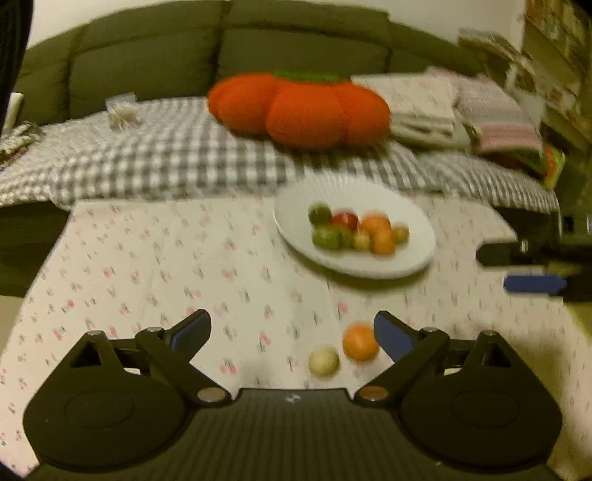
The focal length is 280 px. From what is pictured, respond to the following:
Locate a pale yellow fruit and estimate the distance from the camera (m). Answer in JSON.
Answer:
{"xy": [324, 362], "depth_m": 0.208}

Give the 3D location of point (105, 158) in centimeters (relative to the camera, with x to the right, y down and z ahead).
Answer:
(-31.7, -15.3, 37.1)

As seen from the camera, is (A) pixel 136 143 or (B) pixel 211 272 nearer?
(B) pixel 211 272

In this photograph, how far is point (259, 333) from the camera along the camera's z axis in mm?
247

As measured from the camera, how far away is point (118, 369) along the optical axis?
6.2 centimetres

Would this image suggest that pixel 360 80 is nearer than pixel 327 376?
No

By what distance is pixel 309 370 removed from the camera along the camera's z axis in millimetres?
220

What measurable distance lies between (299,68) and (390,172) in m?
0.556

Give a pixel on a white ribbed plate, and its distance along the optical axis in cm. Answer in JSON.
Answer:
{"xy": [296, 218], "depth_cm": 34.6}

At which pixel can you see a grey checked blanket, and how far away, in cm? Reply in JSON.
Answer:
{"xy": [166, 159], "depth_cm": 38.9}

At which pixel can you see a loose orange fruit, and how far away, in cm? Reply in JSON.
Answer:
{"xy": [360, 341], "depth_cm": 22.3}

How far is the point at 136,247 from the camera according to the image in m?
0.312

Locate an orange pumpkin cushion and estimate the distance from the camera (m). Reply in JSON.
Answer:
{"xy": [300, 107], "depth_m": 0.384}

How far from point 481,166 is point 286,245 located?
0.573m

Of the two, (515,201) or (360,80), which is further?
(360,80)

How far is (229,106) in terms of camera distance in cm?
40.4

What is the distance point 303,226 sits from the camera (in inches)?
13.43

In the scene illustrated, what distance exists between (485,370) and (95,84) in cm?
111.5

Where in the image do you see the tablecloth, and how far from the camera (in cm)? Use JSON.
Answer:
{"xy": [147, 259], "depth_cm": 29.9}

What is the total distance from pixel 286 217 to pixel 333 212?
88 mm

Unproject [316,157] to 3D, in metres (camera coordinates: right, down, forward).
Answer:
(0.041, -0.155, 0.449)

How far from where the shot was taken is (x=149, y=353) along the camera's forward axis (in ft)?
0.248

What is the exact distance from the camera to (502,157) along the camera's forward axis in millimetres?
597
